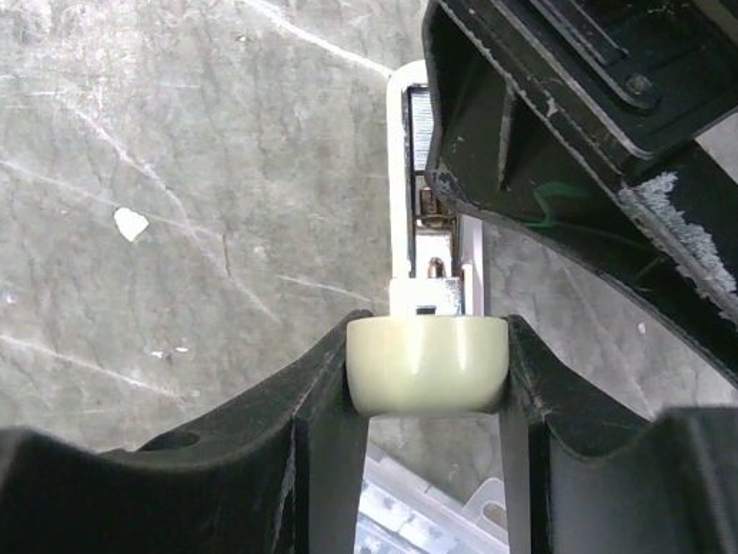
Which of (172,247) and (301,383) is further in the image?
(172,247)

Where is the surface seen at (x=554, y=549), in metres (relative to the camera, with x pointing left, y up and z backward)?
(-0.020, -0.030, -0.067)

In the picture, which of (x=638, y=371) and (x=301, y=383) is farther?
(x=638, y=371)

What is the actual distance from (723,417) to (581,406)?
0.180 feet

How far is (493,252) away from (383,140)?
54 mm

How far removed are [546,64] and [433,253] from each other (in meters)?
0.078

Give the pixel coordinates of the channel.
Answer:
(421,143)

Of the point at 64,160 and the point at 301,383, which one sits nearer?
the point at 301,383

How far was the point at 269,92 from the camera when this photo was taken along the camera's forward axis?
0.682ft

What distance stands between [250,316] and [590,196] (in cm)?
12.9

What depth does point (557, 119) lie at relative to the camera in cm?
9.4

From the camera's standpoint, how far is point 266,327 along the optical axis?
21.6 cm

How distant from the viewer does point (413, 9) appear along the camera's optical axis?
207 millimetres

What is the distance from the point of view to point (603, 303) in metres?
0.220

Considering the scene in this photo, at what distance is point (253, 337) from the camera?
21.6cm

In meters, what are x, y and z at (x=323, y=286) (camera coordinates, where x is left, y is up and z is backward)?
(0.015, -0.003, -0.215)

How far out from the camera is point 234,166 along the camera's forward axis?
0.689ft

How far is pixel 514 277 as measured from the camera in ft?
0.715
